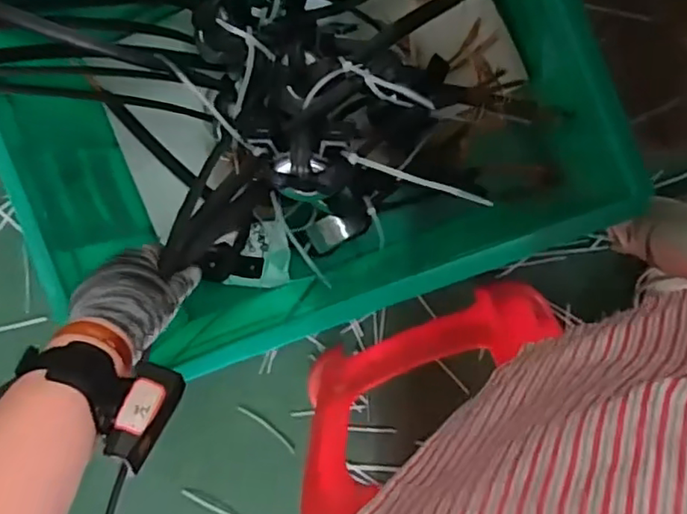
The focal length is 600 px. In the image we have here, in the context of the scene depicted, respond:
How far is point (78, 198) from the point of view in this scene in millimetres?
637

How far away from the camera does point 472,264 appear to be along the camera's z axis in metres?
0.52

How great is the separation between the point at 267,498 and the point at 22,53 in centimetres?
73.8

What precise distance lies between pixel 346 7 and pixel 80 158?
0.35 meters

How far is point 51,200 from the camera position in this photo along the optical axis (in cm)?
57.6

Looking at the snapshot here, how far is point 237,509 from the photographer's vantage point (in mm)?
989

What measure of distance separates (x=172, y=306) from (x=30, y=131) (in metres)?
0.27

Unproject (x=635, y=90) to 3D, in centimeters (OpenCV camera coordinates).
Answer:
(34.2, -19.8, 69.7)

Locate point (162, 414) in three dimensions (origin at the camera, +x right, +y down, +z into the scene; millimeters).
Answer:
(-127, 107, 426)

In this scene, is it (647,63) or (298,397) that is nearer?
(647,63)

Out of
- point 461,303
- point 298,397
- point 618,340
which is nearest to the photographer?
point 618,340

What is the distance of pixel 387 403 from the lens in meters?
0.97

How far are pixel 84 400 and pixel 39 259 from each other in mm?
204

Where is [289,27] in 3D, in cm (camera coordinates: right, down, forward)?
(-5.3, -22.3, 55.5)

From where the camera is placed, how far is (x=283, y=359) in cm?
94.1

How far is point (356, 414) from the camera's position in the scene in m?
0.93

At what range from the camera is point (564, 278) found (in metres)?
0.91

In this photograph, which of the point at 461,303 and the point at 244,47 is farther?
the point at 461,303

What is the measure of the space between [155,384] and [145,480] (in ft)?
2.01

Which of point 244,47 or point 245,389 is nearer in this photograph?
point 244,47

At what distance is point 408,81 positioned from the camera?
58.8 cm

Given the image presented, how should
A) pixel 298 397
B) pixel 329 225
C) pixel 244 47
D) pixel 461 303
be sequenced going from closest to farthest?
pixel 244 47, pixel 329 225, pixel 461 303, pixel 298 397

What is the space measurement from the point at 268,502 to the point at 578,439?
2.402ft
